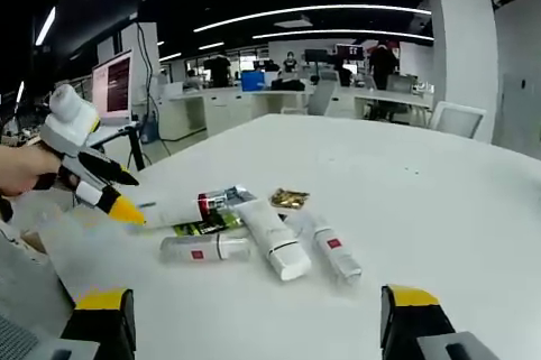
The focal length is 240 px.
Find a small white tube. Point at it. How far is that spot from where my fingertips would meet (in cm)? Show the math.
Where the fingertips would meet: pixel (276, 282), depth ~ 12.8 cm
Small white tube: pixel (276, 240), depth ~ 29.3 cm
Ahead = object depth - fingertip depth = 29.3 - 12.8 = 16.5 cm
Right of the fingertips ~ 1.4 cm
Down from the fingertips ~ 1.3 cm
Straight-line distance = sqrt(ahead**2 + right**2 + down**2) = sqrt(16.5**2 + 1.4**2 + 1.3**2) = 16.6 cm
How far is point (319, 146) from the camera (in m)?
0.703
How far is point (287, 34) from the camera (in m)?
5.152
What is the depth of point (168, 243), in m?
0.303
